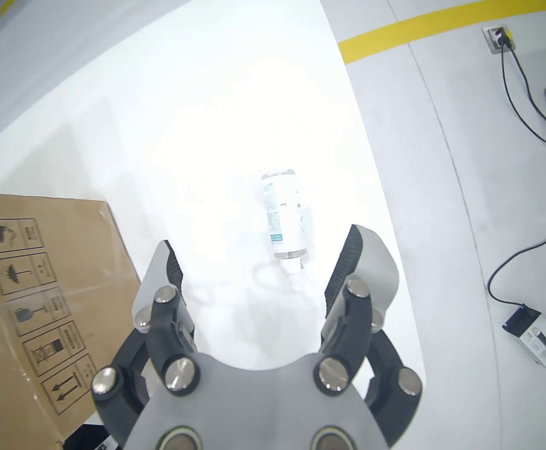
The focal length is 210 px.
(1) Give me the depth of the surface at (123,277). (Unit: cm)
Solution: About 28 centimeters.
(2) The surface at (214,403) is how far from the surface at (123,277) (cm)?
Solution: About 29 centimeters, straight-line.
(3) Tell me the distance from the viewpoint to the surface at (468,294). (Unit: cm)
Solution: 76 centimeters.
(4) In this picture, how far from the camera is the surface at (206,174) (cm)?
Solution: 27 centimeters.
